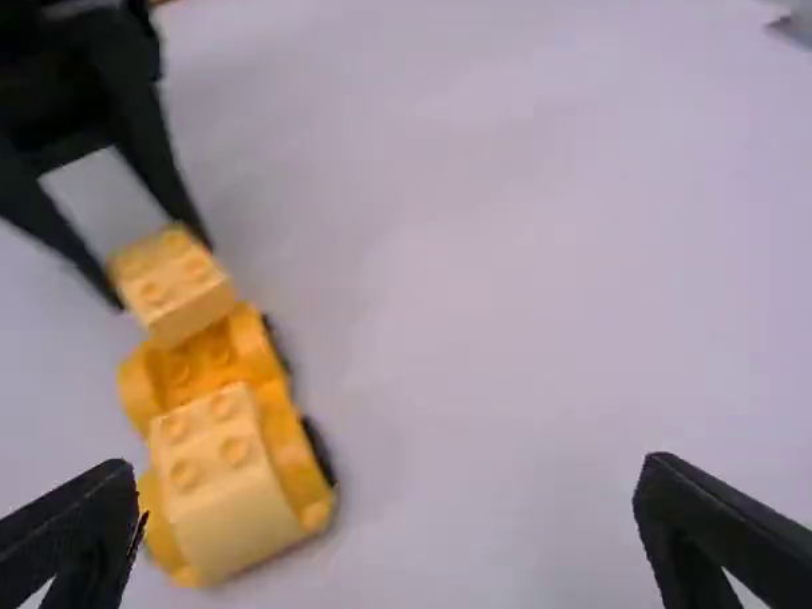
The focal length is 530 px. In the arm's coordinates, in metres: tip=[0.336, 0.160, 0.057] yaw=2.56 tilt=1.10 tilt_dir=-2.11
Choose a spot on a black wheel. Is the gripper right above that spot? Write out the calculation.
Black wheel: pixel (320, 449)
Where the gripper would land: (417, 575)
Error right in the image: about -0.031 m
Error up in the image: about 0.037 m
Image right, in the arm's axes = (cos(yaw), sin(yaw)) = (cos(2.56), sin(2.56)) = (-0.836, 0.549)
Image up, in the arm's axes = (-sin(yaw), cos(yaw)) = (-0.549, -0.836)
Move = error right * image right + error up * image up = -0.031 * (-0.836, 0.549) + 0.037 * (-0.549, -0.836) = (0.006, -0.048) m
New position = tip + move = (0.336, 0.160) + (0.006, -0.048) = (0.342, 0.112) m
Length of the move = sqrt(0.006^2 + (-0.048)^2) = 0.048 m
Lined up (within 0.02 m)? 0.048 >= 0.02, so no
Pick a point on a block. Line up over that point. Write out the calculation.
Block: pixel (171, 281)
Where the gripper would land: (417, 575)
Error right in the image: about -0.078 m
Error up in the image: about 0.083 m
Image right, in the arm's axes = (cos(yaw), sin(yaw)) = (cos(2.56), sin(2.56)) = (-0.836, 0.549)
Image up, in the arm's axes = (-sin(yaw), cos(yaw)) = (-0.549, -0.836)
Move = error right * image right + error up * image up = -0.078 * (-0.836, 0.549) + 0.083 * (-0.549, -0.836) = (0.020, -0.112) m
New position = tip + move = (0.336, 0.160) + (0.020, -0.112) = (0.356, 0.048) m
Length of the move = sqrt(0.020^2 + (-0.112)^2) = 0.114 m
Lined up already (within 0.02 m)? 0.114 >= 0.02, so no
